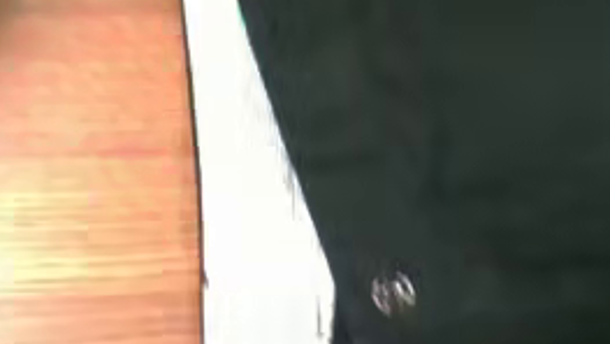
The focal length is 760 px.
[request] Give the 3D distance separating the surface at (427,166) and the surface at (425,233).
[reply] The Euclidean distance from the surface at (427,166) to the surface at (425,233) measures 2.5 cm.
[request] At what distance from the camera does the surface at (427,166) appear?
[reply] The distance between the lens and the surface at (427,166) is 28.7 cm.
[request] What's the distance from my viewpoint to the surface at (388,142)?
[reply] The distance from the camera to the surface at (388,142) is 28.8 cm.
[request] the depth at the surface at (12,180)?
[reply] From the lens, the surface at (12,180) is about 27.3 cm away.
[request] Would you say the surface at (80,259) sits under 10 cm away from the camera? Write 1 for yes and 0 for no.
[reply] 0
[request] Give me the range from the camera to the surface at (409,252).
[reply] From where the picture was taken, the surface at (409,252) is about 28.3 cm away.
